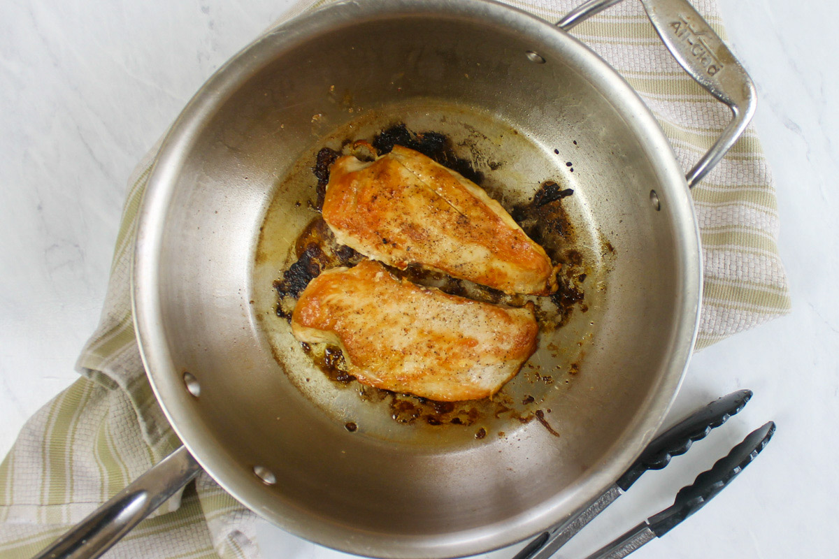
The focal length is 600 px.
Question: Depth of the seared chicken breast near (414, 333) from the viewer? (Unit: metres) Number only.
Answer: 0.370

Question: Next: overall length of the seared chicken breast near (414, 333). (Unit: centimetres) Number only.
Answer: 14.5

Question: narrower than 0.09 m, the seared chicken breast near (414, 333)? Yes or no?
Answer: yes

